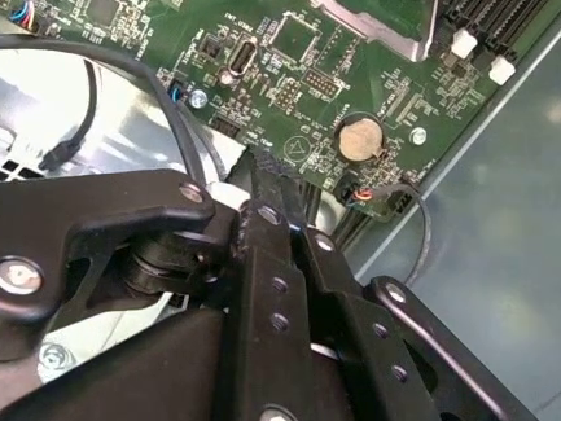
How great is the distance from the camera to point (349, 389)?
0.087 metres

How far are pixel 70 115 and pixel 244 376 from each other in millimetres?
200

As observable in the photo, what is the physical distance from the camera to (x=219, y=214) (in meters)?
0.124

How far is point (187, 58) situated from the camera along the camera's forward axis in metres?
0.215

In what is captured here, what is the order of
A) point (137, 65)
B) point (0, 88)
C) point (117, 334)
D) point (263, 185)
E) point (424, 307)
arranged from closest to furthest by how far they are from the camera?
point (424, 307) → point (263, 185) → point (117, 334) → point (137, 65) → point (0, 88)

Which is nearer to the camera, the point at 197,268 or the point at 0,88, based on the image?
the point at 197,268

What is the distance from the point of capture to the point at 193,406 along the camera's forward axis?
0.220 feet

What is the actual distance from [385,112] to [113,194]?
0.165 metres

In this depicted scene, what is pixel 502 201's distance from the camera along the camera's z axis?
0.673ft

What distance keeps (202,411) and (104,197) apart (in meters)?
0.046

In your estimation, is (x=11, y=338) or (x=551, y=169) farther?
(x=551, y=169)

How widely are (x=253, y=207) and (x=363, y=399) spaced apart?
55 mm

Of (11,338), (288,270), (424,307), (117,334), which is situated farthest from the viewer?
(117,334)

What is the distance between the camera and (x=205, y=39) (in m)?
0.211

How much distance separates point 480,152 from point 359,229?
0.242 ft

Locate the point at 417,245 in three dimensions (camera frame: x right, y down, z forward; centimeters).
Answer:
(6.1, 1.6, 23.8)

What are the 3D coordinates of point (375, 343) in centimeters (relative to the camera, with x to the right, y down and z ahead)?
(1.6, 2.3, 9.2)

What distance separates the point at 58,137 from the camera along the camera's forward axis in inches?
9.31

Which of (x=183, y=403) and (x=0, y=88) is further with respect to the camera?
(x=0, y=88)

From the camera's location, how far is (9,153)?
0.234 metres

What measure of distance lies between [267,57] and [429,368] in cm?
15.1

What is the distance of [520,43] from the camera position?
8.91 inches

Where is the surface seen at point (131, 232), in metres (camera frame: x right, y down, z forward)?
(-0.029, 0.004, 0.096)
